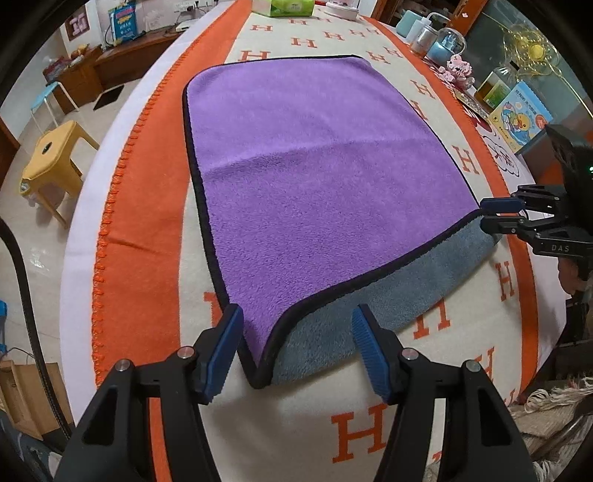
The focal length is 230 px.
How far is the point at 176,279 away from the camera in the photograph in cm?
13.7

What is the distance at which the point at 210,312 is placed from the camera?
0.135 meters

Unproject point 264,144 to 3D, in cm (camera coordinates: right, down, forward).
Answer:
(-2.6, -8.9, 17.5)

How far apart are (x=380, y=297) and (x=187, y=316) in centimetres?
12.8

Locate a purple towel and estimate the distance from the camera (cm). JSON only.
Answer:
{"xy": [315, 167], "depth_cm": 17.6}

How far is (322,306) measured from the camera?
126mm

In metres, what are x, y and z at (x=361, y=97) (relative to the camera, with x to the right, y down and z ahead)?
(0.080, -0.186, 0.221)

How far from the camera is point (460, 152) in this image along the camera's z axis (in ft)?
0.793

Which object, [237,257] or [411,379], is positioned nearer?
[411,379]

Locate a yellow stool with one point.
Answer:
[55, 159]

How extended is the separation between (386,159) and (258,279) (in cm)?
16.1

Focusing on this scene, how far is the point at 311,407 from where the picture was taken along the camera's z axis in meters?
0.126

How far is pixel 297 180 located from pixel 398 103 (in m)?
0.209

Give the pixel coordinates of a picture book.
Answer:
[519, 118]

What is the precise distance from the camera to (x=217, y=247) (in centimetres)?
14.4

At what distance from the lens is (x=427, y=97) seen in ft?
0.922

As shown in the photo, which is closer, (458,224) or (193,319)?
(193,319)

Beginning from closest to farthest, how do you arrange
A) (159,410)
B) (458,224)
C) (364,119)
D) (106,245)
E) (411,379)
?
1. (411,379)
2. (159,410)
3. (106,245)
4. (458,224)
5. (364,119)

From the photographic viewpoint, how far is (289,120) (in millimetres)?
188

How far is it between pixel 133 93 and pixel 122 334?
286mm
